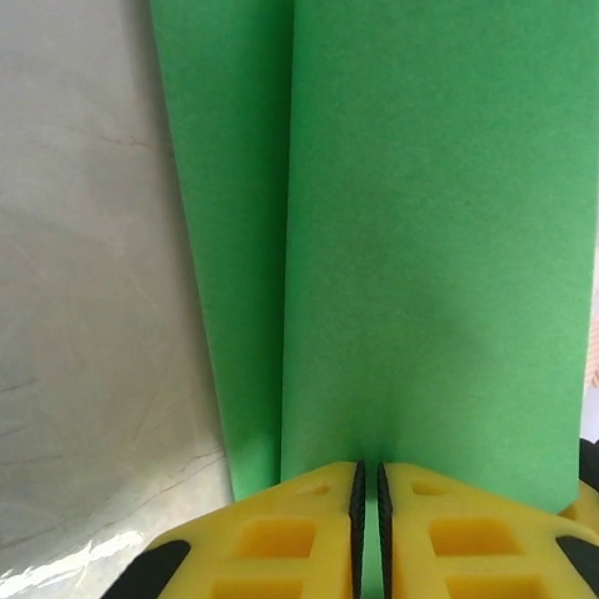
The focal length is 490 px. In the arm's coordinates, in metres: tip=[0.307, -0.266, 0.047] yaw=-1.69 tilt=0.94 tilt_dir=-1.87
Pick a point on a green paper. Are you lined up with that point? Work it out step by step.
Green paper: at (221, 49)
Going straight down, the gripper lands at: (284, 432)
Offset right in the picture ≈ 0.000 m
Offset up in the picture ≈ 0.073 m
Picture right, in the arm's axes = (cos(yaw), sin(yaw)) = (cos(-1.69), sin(-1.69)) = (-0.119, -0.993)
Picture up, in the arm's axes = (-sin(yaw), cos(yaw)) = (0.993, -0.119)
Move = offset right × picture right + offset up × picture up = 0.000 × (-0.119, -0.993) + 0.073 × (0.993, -0.119) = (0.072, -0.009) m
New position = tip + move = (0.307, -0.266) + (0.072, -0.009) = (0.379, -0.275) m
Length of the move = √(0.072² + (-0.009)²) = 0.073 m
Lined up (within 0.02 m)? 0.073 ≥ 0.02, so no
